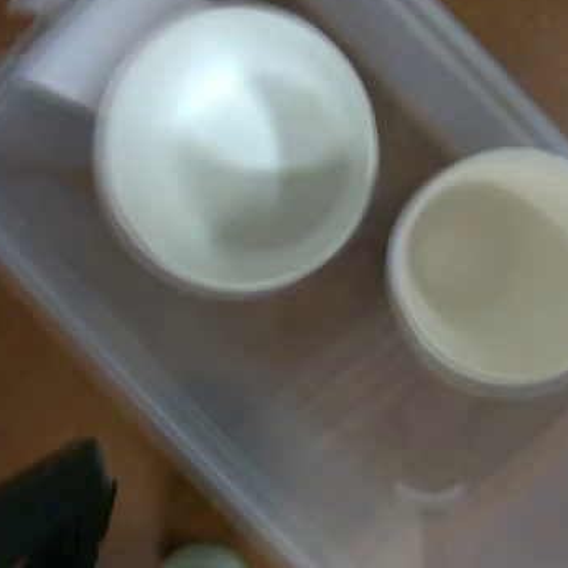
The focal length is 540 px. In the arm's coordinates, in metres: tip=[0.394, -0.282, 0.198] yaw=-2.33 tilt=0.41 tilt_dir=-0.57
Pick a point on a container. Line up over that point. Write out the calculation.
Container: at (379, 470)
Where the gripper would land: (379, 313)
Offset right in the picture: about 0.001 m
Offset up in the picture: about -0.093 m
Picture right, in the arm's axes = (cos(yaw), sin(yaw)) = (cos(-2.33), sin(-2.33)) = (-0.688, -0.725)
Picture up, in the arm's axes = (-sin(yaw), cos(yaw)) = (0.725, -0.688)
Move = offset right * picture right + offset up * picture up = 0.001 * (-0.688, -0.725) + (-0.093) * (0.725, -0.688) = (-0.068, 0.063) m
Target = tip + move = (0.394, -0.282) + (-0.068, 0.063) = (0.326, -0.219) m
Length of the move = sqrt((-0.068)^2 + 0.063^2) = 0.093 m
Lined up before moving (within 0.02 m)? 0.093 >= 0.02, so no
